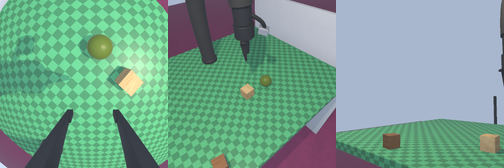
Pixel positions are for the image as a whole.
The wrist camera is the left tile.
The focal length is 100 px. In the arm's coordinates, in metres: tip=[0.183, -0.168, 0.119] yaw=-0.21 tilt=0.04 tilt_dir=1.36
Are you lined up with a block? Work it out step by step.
Block: pixel (129, 81)
Going straight down, the gripper lands at: (93, 81)
Gap right in the image ≈ 0.079 m
Gap up in the image ≈ 0.012 m
Image right, in the arm's axes = (cos(yaw), sin(yaw)) = (cos(-0.21), sin(-0.21)) = (0.978, -0.208)
Image up, in the arm's axes = (-sin(yaw), cos(yaw)) = (0.208, 0.978)
Move = gap right × image right + gap up × image up = 0.079 × (0.978, -0.208) + 0.012 × (0.208, 0.978) = (0.080, -0.005) m
Goal = tip + move = (0.183, -0.168) + (0.080, -0.005) = (0.263, -0.173) m
Distance to move = √(0.080² + (-0.005)²) = 0.080 m
Lined up (within 0.02 m)? 0.080 ≥ 0.02, so no
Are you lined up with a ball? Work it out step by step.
Ball: pixel (99, 46)
Going straight down, the gripper lands at: (93, 81)
Gap right in the image ≈ 0.013 m
Gap up in the image ≈ 0.082 m
Image right, in the arm's axes = (cos(yaw), sin(yaw)) = (cos(-0.21), sin(-0.21)) = (0.978, -0.208)
Image up, in the arm's axes = (-sin(yaw), cos(yaw)) = (0.208, 0.978)
Move = gap right × image right + gap up × image up = 0.013 × (0.978, -0.208) + 0.082 × (0.208, 0.978) = (0.030, 0.077) m
Goal = tip + move = (0.183, -0.168) + (0.030, 0.077) = (0.213, -0.091) m
Distance to move = √(0.030² + 0.077²) = 0.083 m
Lined up (within 0.02 m)? 0.083 ≥ 0.02, so no
